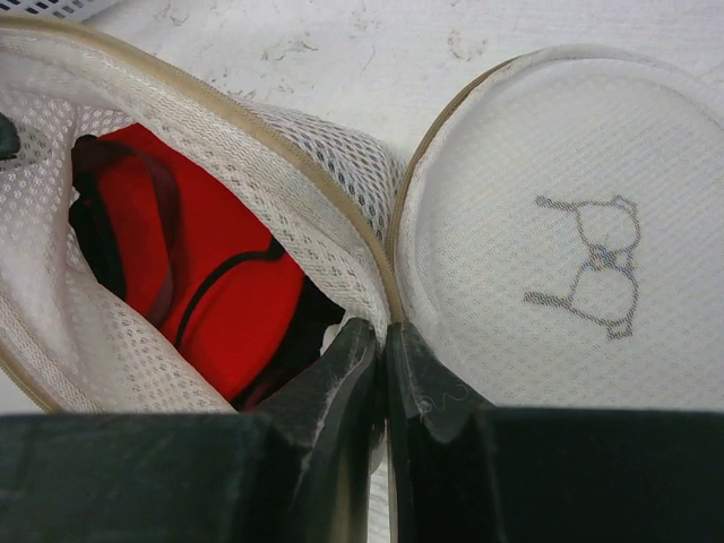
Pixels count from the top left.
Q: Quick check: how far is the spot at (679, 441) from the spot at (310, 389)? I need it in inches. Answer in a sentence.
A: Taking depth into account, the spot at (679, 441) and the spot at (310, 389) are 2.6 inches apart.
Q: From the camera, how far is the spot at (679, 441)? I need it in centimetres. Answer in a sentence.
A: The distance between the lens and the spot at (679, 441) is 3.1 centimetres.
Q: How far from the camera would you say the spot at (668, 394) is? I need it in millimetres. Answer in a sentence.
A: The depth of the spot at (668, 394) is 179 millimetres.
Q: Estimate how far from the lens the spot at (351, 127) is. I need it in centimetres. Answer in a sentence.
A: The range from the camera to the spot at (351, 127) is 27.7 centimetres.
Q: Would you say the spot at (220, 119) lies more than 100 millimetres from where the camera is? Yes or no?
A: yes
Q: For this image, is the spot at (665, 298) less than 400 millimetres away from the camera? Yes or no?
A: yes
